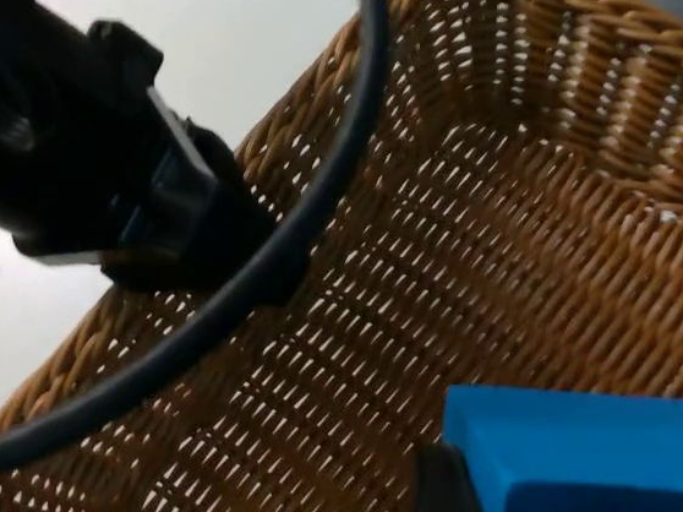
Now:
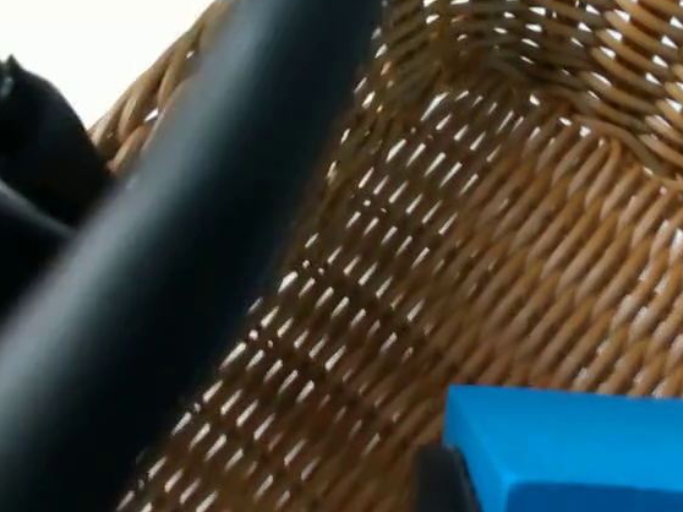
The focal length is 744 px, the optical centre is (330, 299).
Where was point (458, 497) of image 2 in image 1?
on the gripper
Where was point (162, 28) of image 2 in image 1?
[262, 96]
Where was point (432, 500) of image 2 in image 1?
on the gripper
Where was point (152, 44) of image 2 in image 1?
[255, 108]
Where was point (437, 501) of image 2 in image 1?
on the gripper
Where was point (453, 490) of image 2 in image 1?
on the gripper
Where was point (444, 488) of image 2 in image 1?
on the gripper
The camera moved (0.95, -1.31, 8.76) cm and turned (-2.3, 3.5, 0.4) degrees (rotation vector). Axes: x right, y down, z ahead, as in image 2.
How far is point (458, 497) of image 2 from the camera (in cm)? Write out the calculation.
Match in image 1: it moves with the camera, so can't triangulate
Depth by eye ≈ 9.7 cm
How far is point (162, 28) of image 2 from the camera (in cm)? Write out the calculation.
Match in image 1: (262, 96)
Lens distortion: small
Corrected for the turn = (262, 96) rotated by (2.3, -3.5, -0.4) degrees = (213, 62)
Shift in x = 213 − 162 = 51 px
Pixels from centre = 213 − 330 = -117 px
Depth = (focal length × move right − pixels from centre × move ahead) / shift = (744 × 0.95 − (-117) × 8.76) / 51 = (706.8 − (-1024.92)) / 51 = 1731.72 / 51 = 34.0 cm
